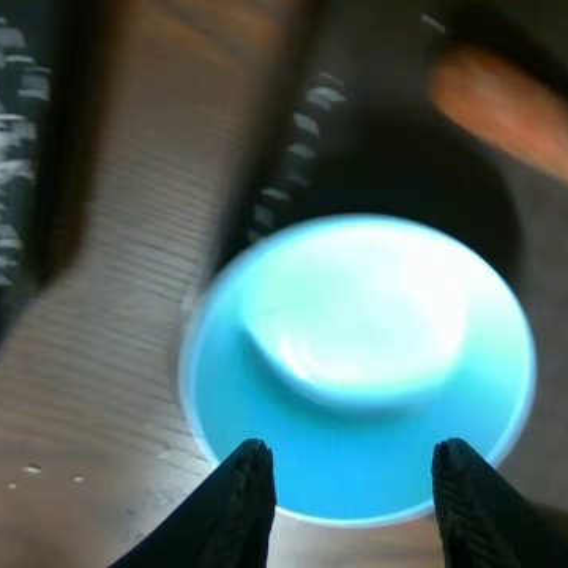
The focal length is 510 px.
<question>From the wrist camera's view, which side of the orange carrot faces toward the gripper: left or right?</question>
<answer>left</answer>
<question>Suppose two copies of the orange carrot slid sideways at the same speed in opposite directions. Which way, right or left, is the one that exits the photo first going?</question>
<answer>right</answer>
